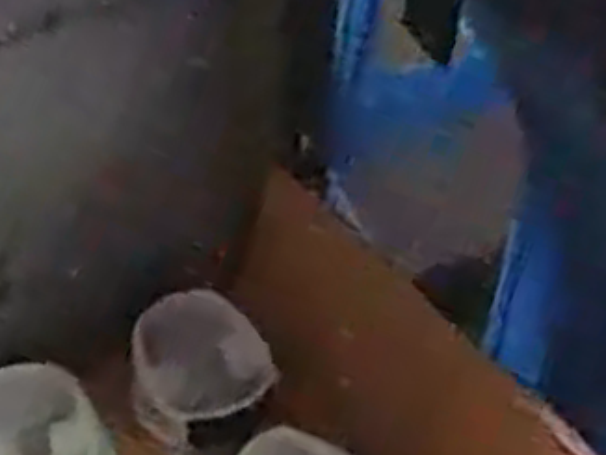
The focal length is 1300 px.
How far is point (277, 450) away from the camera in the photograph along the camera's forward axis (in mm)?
616

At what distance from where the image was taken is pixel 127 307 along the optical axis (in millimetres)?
666

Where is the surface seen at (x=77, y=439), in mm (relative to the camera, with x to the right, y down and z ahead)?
(-106, 100, 620)

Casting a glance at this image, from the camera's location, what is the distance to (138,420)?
25.79 inches

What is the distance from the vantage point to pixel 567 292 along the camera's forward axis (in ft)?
1.87

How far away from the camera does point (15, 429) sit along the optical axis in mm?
632

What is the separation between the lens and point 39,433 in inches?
25.33

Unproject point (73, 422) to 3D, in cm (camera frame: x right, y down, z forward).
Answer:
(-10.8, 9.2, 62.1)

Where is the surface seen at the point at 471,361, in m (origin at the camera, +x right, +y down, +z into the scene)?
(0.088, 0.070, 0.674)

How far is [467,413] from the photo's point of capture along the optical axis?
67.1 centimetres

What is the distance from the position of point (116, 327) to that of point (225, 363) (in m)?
0.06

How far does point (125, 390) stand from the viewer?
667mm

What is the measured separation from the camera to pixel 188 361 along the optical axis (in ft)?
2.15
